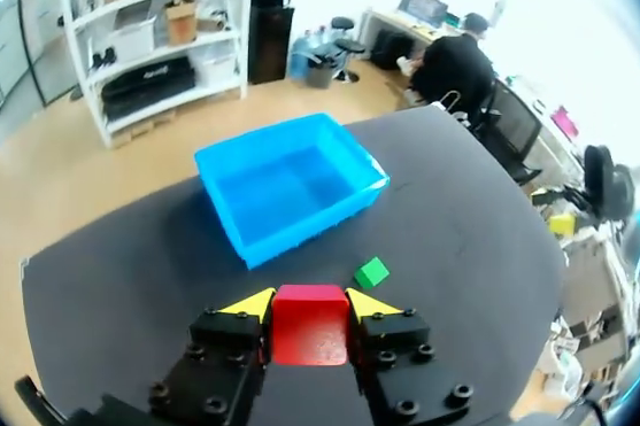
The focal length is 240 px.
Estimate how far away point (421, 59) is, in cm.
174.4
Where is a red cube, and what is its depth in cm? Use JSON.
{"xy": [310, 324], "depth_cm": 9.1}
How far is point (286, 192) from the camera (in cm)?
37.3
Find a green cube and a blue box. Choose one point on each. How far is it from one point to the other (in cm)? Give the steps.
Green cube: at (370, 271), depth: about 29.0 cm
Blue box: at (288, 180), depth: about 38.5 cm
Gap in the image plane: about 16.3 cm
Depth gap = 38.5 - 29.0 = 9.5 cm
Total distance = sqrt(gap in the image plane^2 + depth gap^2) = sqrt(16.3^2 + 9.5^2) = 18.9 cm
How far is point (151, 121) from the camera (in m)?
1.375
